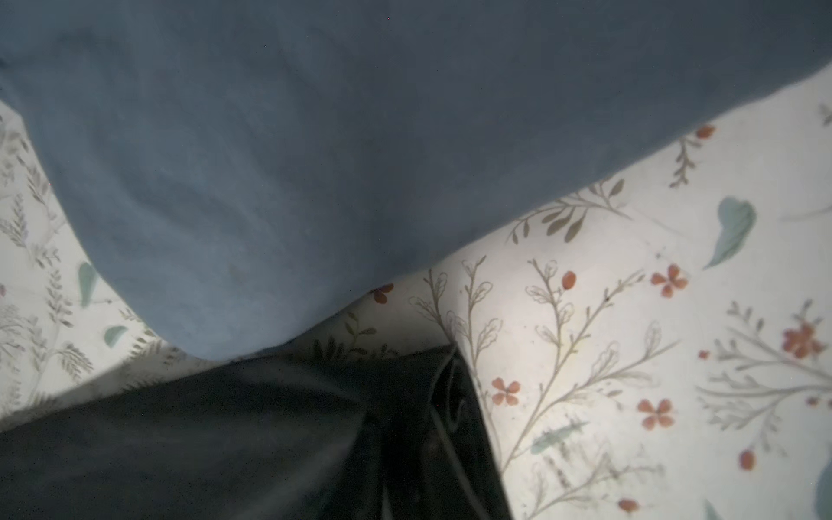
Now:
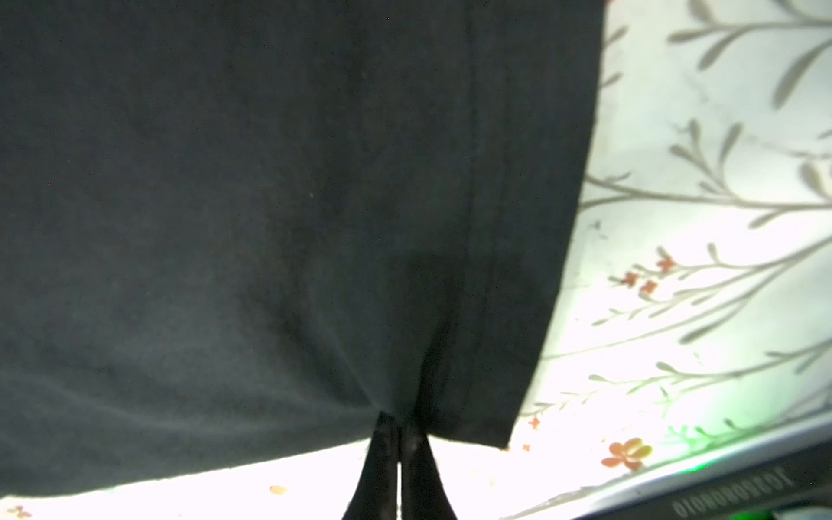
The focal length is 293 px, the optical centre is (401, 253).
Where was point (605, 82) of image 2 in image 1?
out of view
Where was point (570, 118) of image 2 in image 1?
out of view
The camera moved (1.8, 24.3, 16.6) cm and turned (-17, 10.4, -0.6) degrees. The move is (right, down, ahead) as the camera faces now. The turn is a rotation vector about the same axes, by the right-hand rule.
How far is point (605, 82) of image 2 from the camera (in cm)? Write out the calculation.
In image 1: out of view, so can't triangulate
Depth by eye ≈ 6.3 cm
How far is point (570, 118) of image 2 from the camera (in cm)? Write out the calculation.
In image 1: out of view, so can't triangulate
Depth by eye ≈ 6.5 cm
